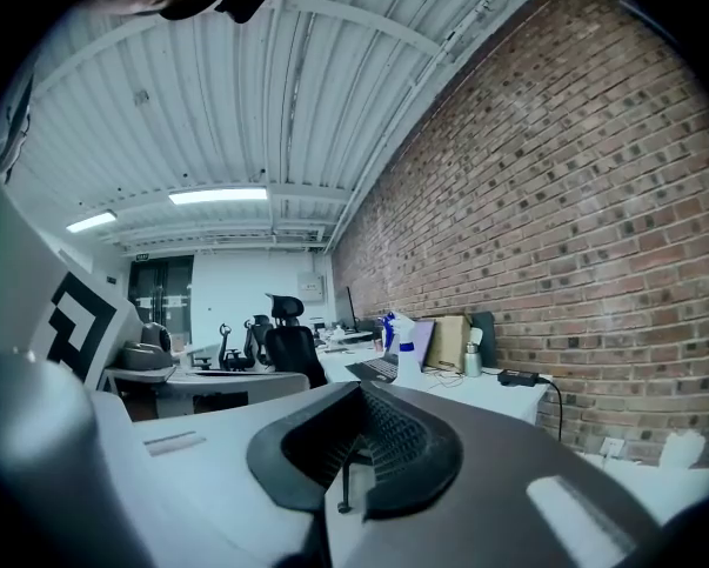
Need to know if the point at (276, 229) is further from the camera than the point at (367, 288).
a) Yes
b) No
Answer: a
Using depth, how far is the point at (233, 351) from the point at (367, 288)?
a) 2.49 metres
b) 5.23 metres
Answer: a
which of the point at (426, 160) and the point at (233, 351) does the camera see from farther away
a) the point at (426, 160)
b) the point at (233, 351)
Answer: b
depth of the point at (262, 232)
a) 2.99 metres
b) 1.51 metres
Answer: a
What's the spatial distance between the point at (262, 232) and the point at (288, 198)?
a) 1.90 metres
b) 1.24 metres
Answer: b
